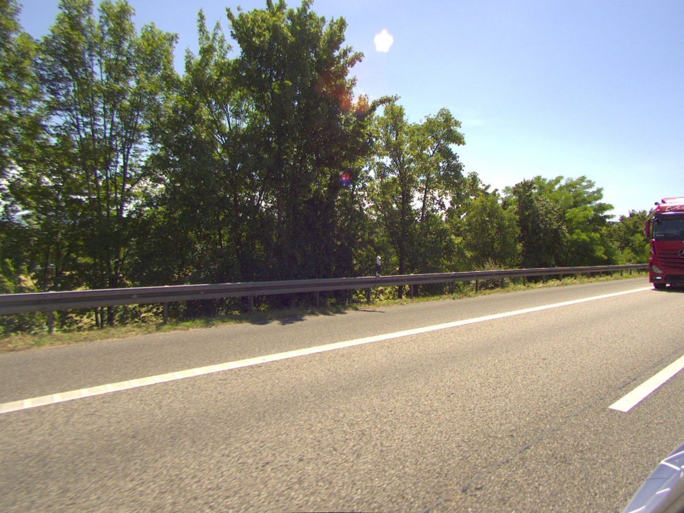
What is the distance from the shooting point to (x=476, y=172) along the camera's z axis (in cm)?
1954

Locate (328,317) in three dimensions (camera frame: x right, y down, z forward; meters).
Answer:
(-0.32, 1.34, 9.70)

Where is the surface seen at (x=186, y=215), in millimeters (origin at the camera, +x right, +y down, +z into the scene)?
(-4470, -1124, 12065)

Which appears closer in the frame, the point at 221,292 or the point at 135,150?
the point at 221,292

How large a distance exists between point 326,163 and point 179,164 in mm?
5447

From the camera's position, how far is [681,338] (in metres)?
7.38

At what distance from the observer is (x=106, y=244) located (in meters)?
12.3

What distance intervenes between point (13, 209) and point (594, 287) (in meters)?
21.9

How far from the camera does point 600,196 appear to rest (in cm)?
3631

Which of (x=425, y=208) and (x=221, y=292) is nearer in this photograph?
(x=221, y=292)

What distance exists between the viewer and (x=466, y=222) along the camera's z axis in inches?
1054

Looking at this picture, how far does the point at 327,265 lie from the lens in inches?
602

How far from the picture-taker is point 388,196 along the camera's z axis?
65.5ft

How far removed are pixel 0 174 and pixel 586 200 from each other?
1576 inches

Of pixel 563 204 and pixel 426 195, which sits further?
pixel 563 204

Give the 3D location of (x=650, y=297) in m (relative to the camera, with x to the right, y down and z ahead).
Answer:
(9.88, 1.27, 13.84)

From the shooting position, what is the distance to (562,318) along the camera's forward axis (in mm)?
9553

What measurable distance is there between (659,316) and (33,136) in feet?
61.7

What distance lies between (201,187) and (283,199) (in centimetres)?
271

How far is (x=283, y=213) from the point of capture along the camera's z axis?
15.1 m

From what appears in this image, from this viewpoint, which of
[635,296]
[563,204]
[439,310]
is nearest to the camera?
[439,310]

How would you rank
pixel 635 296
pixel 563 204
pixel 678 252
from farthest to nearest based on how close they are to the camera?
pixel 563 204
pixel 678 252
pixel 635 296

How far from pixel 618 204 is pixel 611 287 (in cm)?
2210
